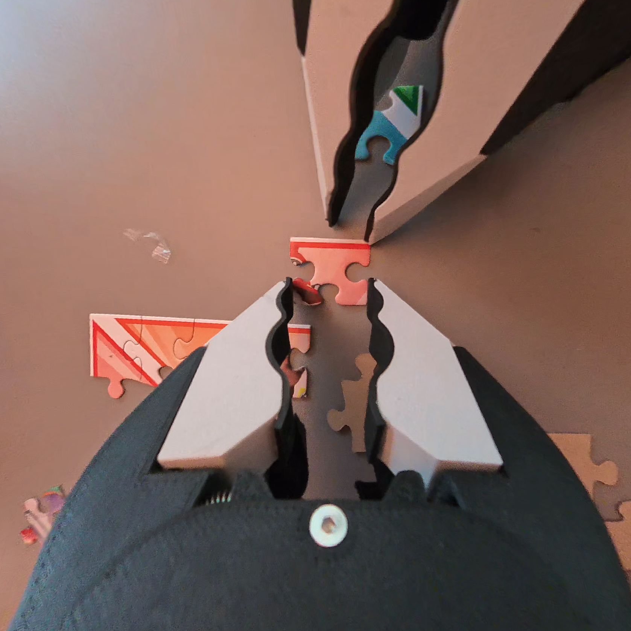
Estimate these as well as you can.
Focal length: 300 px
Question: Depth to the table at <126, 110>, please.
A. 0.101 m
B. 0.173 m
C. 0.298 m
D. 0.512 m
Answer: B

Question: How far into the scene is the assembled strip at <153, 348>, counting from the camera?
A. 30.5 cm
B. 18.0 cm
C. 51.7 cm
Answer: B

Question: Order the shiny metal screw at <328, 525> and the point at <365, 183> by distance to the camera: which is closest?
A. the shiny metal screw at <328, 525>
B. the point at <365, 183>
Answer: A

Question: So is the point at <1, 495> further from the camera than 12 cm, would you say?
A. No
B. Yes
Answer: B

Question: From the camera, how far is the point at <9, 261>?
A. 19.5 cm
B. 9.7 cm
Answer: A

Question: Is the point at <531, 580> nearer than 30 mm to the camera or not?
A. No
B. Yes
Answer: A

